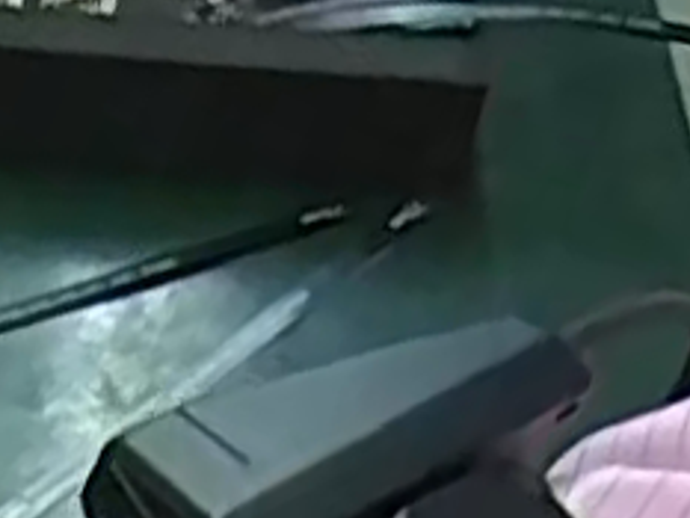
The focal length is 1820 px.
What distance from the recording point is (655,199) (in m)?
0.522

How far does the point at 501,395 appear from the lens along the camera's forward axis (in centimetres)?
25.9

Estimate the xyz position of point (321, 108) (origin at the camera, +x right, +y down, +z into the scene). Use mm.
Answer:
(-6, -37, 444)

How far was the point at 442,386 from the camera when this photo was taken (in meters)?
0.256

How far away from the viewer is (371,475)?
24.1 centimetres

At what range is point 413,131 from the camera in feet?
1.473

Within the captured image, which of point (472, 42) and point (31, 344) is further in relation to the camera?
point (472, 42)

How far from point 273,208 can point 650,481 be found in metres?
0.197

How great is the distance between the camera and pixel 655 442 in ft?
0.982

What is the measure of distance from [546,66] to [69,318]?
15.5 centimetres

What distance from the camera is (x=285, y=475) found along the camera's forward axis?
0.773 ft

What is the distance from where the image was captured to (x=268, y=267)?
0.426 metres

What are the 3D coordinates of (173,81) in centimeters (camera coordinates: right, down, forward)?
(-4.2, -4.3, 43.7)

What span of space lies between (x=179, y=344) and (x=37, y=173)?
0.074 m

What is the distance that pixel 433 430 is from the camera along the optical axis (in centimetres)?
25.1

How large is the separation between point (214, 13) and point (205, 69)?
36 millimetres

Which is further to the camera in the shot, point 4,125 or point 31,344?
point 4,125

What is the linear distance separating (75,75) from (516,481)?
0.216 meters

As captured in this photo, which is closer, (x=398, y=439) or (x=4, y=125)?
(x=398, y=439)

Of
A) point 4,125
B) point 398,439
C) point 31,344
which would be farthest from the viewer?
point 4,125

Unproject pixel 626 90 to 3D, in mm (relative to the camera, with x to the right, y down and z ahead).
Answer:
(76, -46, 498)

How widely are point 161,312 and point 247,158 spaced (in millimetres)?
57

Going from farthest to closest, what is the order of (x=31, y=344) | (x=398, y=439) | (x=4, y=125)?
1. (x=4, y=125)
2. (x=31, y=344)
3. (x=398, y=439)
